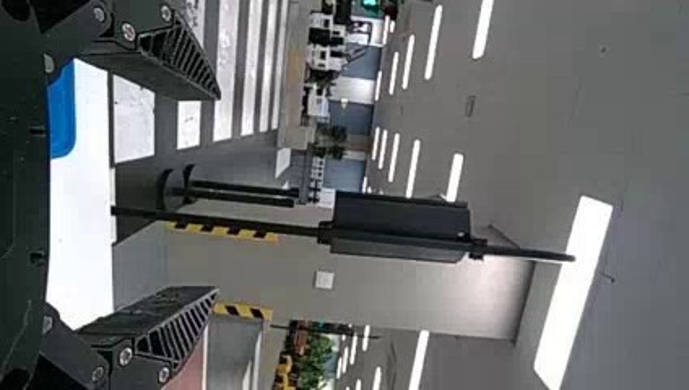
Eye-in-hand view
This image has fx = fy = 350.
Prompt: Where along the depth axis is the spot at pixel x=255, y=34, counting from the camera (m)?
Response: 4.073 metres

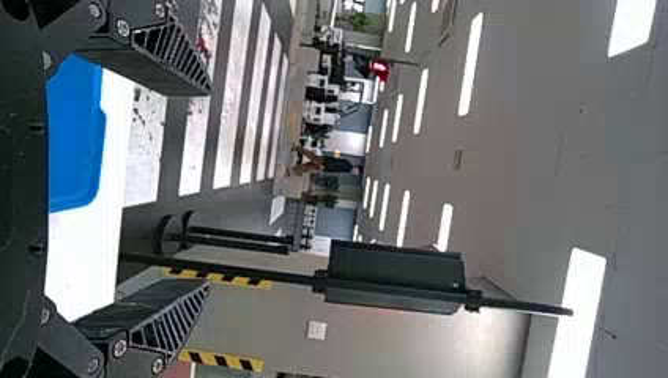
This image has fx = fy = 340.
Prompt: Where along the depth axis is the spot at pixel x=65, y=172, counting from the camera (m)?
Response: 0.396 metres

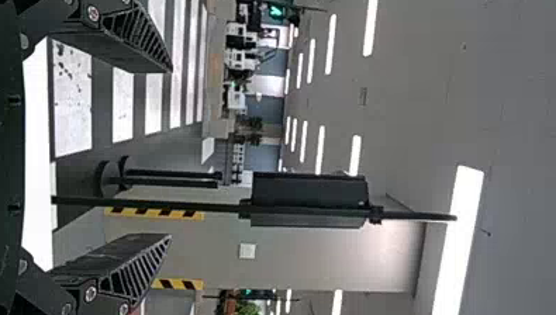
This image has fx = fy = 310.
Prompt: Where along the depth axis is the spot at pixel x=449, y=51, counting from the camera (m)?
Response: 2.363 metres

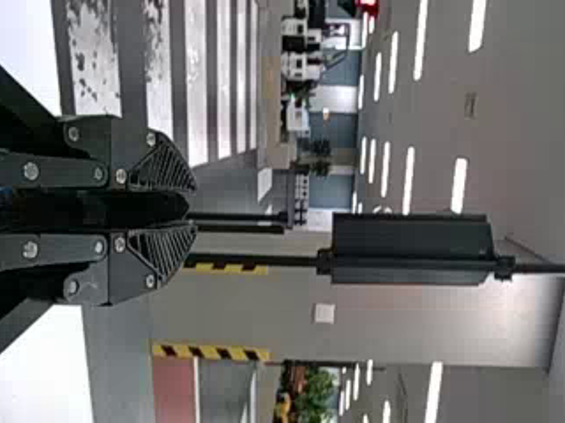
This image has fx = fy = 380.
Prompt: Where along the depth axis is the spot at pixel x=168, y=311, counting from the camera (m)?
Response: 2.471 metres

